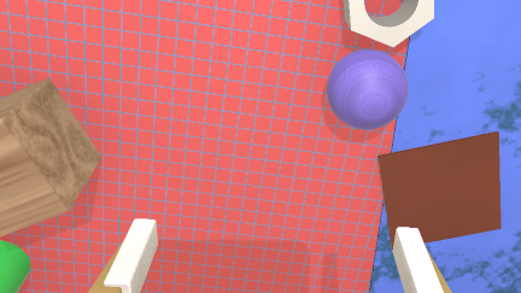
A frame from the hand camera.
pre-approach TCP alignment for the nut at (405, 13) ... right: 0.06 metres, up: 0.04 metres
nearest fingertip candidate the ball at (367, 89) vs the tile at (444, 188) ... the ball
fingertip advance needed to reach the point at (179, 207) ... 0.14 metres
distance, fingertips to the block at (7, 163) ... 0.15 metres
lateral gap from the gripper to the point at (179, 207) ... left: 0.06 metres
